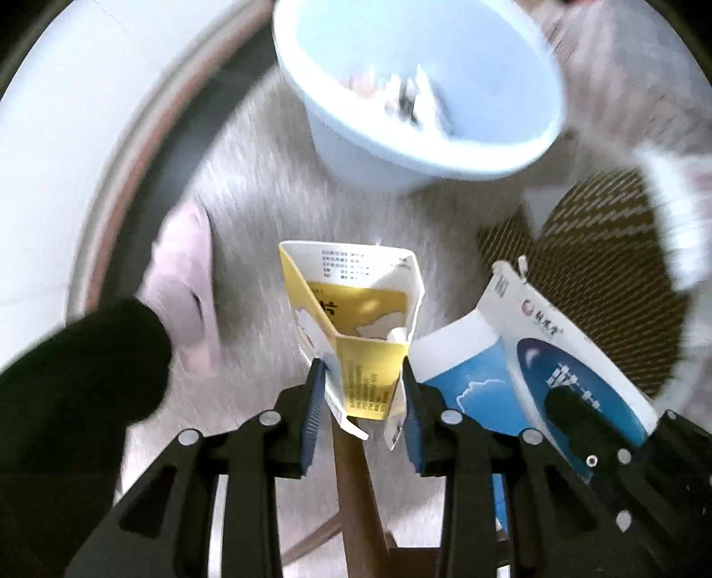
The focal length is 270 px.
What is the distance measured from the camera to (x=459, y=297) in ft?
1.61

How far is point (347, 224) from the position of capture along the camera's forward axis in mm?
446

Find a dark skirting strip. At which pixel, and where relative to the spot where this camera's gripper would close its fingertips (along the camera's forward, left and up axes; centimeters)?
(164, 172), offset (24.8, 36.1, 26.9)

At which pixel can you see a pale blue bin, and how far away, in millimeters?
(423,89), 302 millimeters

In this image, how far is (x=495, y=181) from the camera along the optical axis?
1.500 feet

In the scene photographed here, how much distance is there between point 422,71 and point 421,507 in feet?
3.15

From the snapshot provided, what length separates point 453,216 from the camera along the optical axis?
46.6 cm

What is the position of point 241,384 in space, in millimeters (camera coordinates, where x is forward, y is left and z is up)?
(459, 216, -162)

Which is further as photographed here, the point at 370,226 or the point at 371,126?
the point at 370,226

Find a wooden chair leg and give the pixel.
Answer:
(356, 489)

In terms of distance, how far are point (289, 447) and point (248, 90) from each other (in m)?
0.55

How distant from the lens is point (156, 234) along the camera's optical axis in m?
0.40

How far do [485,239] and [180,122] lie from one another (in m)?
0.62

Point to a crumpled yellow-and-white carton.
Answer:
(356, 311)

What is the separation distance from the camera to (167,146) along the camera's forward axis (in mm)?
365

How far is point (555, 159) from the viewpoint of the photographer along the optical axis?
45.6 centimetres

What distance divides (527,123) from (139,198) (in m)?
0.61

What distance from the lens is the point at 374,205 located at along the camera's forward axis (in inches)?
17.51

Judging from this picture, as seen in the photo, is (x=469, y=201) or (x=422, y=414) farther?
(x=469, y=201)

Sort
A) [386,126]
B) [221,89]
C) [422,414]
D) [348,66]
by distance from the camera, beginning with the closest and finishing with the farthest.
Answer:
[422,414]
[386,126]
[348,66]
[221,89]

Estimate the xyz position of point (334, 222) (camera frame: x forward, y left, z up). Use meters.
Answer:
(0.442, 0.038, 0.125)
